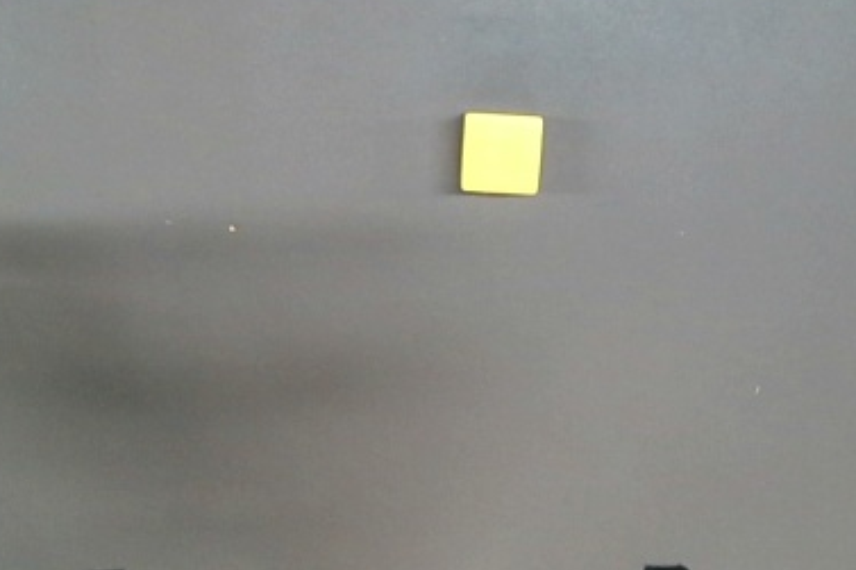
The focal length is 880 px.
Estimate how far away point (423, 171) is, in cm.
60.4
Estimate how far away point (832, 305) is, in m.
0.614
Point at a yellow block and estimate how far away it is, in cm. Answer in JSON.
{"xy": [500, 141], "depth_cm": 55.7}
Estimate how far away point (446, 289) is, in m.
0.620
